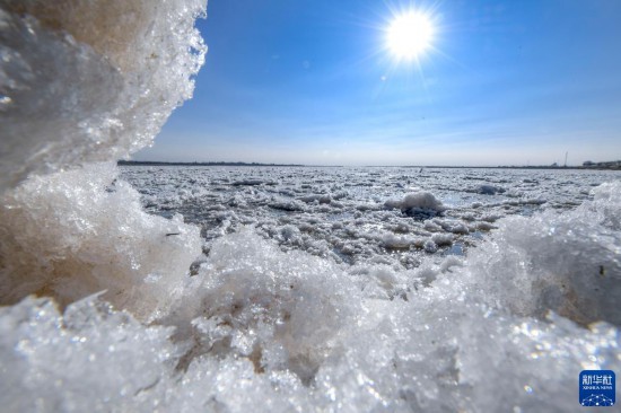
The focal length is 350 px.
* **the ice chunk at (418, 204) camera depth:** 4.05 m.
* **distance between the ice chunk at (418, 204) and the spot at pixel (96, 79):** 3.53 m.
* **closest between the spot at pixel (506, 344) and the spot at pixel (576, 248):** The spot at pixel (506, 344).
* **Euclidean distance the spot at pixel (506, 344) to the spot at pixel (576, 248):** 0.55 m.
